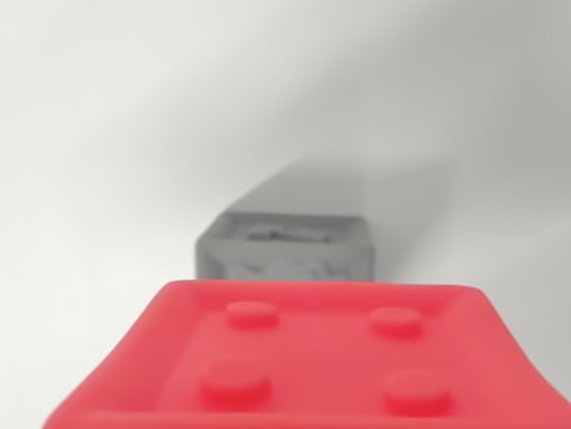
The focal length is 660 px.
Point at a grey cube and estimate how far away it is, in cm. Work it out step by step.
Location: (246, 246)
Edge pixels: (196, 244), (373, 247)
Size in pixels = sqrt((373 - 196)^2 + (247 - 244)^2) = 177 px
Physical size: about 5.4 cm
Distance = focal length * physical size / size in pixels = 660 * 5.4 / 177 = 20.1 cm
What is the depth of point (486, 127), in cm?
24.0
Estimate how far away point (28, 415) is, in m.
0.276
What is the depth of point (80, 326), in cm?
26.4
